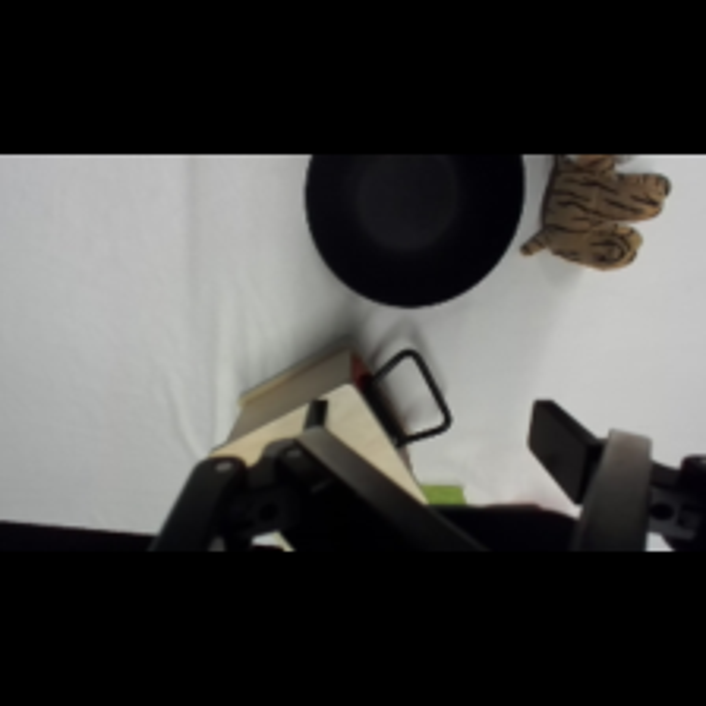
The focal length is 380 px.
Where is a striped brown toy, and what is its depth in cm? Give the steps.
Position in the image: (590, 206)
Opposite edges: (547, 196), (636, 230)
Apparent size = sqrt((636 - 547)^2 + (230 - 196)^2) = 95 px
Physical size: about 7.7 cm
Distance from the camera = focal length * physical size / apparent size = 380 * 7.7 / 95 = 30.8 cm
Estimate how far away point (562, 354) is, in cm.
42.4
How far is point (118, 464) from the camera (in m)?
0.481
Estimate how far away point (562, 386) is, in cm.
43.8
